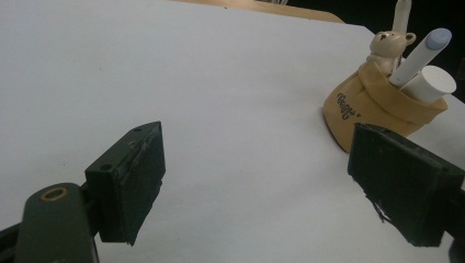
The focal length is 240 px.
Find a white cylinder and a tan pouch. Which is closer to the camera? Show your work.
White cylinder: pixel (433, 84), depth ≈ 17.5 cm
Tan pouch: pixel (365, 101), depth ≈ 21.3 cm
Depths: 17.5 < 21.3
Answer: white cylinder
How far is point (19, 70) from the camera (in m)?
0.179
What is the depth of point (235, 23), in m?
0.360
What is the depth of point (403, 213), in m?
0.073
